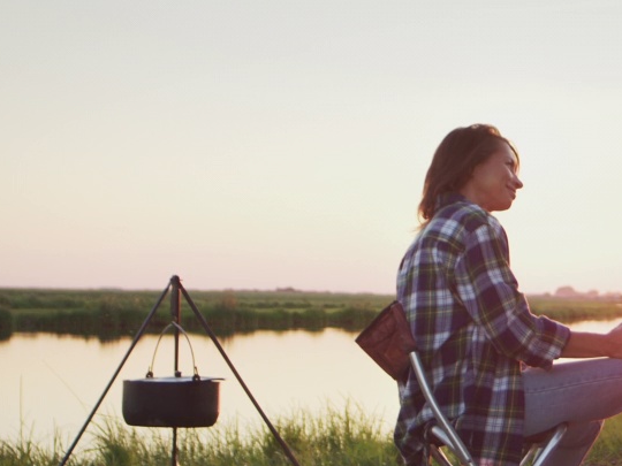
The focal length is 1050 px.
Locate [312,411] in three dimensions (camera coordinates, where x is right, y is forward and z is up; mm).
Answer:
(24, 7779, -1298)

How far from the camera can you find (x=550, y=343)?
2.82m

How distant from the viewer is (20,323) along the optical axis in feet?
106

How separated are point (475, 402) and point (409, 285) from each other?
0.38 metres

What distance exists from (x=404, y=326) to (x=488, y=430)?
0.37 metres

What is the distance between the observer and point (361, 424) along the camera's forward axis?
24.1ft

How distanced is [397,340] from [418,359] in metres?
0.08

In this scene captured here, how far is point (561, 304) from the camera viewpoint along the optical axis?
46201 mm

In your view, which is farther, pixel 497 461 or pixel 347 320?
pixel 347 320

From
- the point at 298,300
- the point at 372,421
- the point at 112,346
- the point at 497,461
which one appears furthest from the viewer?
the point at 298,300

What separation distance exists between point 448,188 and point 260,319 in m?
32.5

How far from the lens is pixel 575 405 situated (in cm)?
291

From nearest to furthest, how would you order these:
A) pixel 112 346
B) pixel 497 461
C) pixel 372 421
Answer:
pixel 497 461
pixel 372 421
pixel 112 346

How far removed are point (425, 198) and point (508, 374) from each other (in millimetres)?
595

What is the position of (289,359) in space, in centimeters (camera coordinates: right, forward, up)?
(-37, 1992, -235)

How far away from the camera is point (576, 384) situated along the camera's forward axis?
2.90 metres

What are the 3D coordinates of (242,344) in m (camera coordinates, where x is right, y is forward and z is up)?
(-1.54, 24.95, -2.58)

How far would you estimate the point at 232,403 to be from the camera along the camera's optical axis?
37.5 ft

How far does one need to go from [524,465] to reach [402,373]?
77 centimetres

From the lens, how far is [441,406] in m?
2.98

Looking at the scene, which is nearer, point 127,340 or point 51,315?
point 127,340

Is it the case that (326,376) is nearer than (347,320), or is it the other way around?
(326,376)

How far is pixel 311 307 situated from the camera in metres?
41.9
